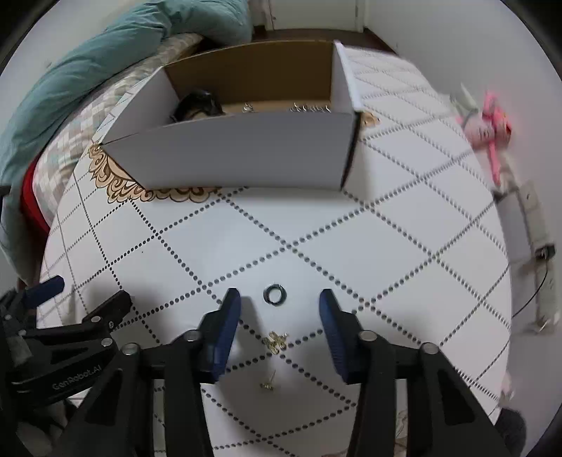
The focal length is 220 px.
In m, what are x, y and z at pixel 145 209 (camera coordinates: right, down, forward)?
(-0.119, -0.026, 0.165)

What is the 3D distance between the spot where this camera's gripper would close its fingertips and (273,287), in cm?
0.8

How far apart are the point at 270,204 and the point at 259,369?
0.365 ft

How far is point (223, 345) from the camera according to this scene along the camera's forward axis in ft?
0.261

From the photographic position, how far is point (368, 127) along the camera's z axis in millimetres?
171

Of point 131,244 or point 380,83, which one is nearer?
point 131,244

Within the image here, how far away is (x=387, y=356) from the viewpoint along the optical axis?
0.062 metres

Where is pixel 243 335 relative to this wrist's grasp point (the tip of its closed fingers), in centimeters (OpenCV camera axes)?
(-2.3, 2.3, -0.6)

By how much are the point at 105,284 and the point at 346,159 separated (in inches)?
8.48

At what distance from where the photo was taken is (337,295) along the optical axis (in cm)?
12.6

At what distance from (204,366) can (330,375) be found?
82 millimetres

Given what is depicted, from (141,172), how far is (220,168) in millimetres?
70

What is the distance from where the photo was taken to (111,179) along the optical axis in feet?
0.617

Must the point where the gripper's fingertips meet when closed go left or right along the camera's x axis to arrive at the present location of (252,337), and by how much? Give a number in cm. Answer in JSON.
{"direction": "left", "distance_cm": 1.8}

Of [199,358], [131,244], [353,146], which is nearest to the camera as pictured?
[199,358]

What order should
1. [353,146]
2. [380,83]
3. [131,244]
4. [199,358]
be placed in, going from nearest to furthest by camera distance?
[199,358]
[353,146]
[131,244]
[380,83]

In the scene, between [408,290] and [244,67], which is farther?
[244,67]

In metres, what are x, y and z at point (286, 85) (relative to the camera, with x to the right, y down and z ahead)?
(0.007, -0.151, 0.176)

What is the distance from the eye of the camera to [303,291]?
12.9 centimetres

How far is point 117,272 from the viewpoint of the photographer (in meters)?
0.147

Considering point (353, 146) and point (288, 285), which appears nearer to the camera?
point (353, 146)

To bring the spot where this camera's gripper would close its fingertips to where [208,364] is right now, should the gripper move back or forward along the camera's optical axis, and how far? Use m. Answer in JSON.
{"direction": "back", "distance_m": 0.063}

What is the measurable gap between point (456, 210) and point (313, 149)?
13.3 cm

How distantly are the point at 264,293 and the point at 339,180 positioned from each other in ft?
0.292

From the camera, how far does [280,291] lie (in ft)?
0.427

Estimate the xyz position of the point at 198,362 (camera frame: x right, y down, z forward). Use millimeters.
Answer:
(-30, 45, 66)

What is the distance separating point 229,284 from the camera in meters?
0.135
